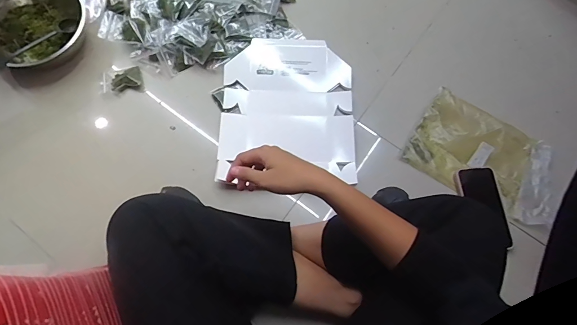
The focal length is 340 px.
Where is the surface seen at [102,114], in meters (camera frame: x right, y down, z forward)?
(-0.414, -0.106, 0.750)

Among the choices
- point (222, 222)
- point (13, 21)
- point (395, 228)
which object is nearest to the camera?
point (395, 228)

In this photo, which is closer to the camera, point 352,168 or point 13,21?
point 352,168

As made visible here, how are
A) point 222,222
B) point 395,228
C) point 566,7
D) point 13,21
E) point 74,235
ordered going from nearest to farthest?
point 395,228 → point 222,222 → point 74,235 → point 13,21 → point 566,7

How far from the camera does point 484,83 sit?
45.35 inches

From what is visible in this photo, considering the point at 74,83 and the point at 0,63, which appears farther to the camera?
the point at 74,83

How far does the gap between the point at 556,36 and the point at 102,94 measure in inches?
44.89

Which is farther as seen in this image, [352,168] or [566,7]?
[566,7]

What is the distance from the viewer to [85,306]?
421 mm

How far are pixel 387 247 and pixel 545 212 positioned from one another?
0.480 meters

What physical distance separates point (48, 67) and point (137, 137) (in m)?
0.285

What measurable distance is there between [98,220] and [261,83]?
17.62 inches

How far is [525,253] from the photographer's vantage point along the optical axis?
0.665 metres

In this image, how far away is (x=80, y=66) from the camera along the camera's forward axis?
800mm

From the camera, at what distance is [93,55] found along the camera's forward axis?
80.4 cm

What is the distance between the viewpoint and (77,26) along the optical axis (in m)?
0.776

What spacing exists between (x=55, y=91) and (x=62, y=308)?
0.595m

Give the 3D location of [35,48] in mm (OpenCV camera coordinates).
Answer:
(-582, -263, 775)

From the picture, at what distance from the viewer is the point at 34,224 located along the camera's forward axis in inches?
26.13

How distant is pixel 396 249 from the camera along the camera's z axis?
0.414 m

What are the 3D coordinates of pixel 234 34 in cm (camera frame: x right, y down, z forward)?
(-13.1, -31.0, 81.3)

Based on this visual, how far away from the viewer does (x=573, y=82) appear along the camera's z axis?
987mm

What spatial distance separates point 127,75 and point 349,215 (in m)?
0.592
